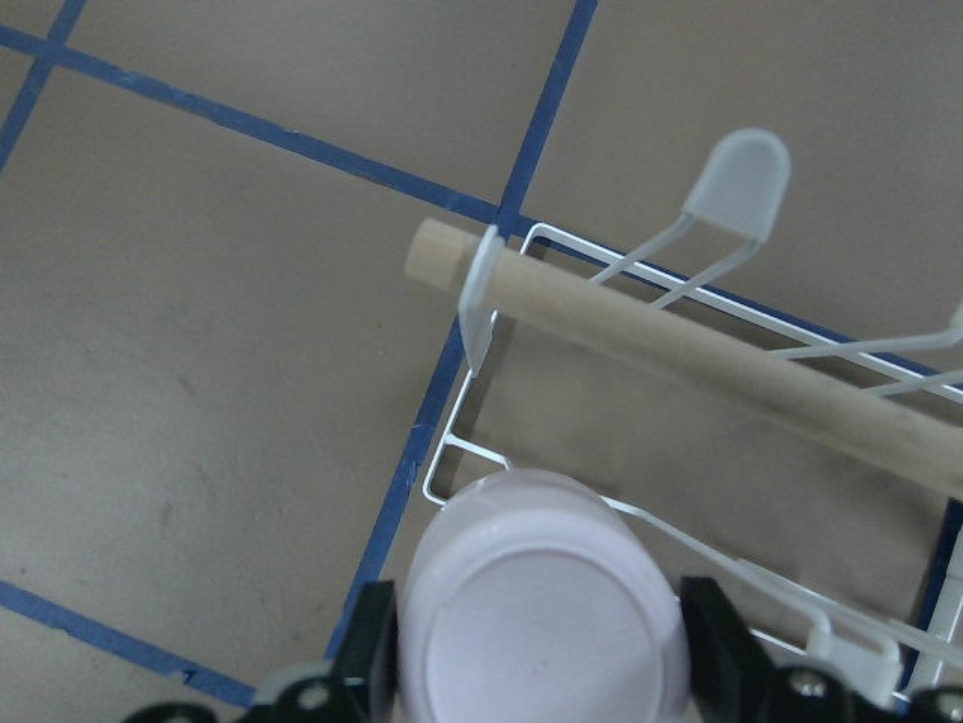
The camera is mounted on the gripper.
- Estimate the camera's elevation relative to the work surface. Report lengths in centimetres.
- 31.5 centimeters.
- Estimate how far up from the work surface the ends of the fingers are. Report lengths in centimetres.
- 14.9 centimeters.
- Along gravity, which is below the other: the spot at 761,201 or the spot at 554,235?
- The spot at 554,235.
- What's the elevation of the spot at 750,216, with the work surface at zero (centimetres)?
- 15.6 centimeters.
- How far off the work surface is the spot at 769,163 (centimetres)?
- 15.8 centimeters.
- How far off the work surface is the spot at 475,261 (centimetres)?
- 17.7 centimeters.
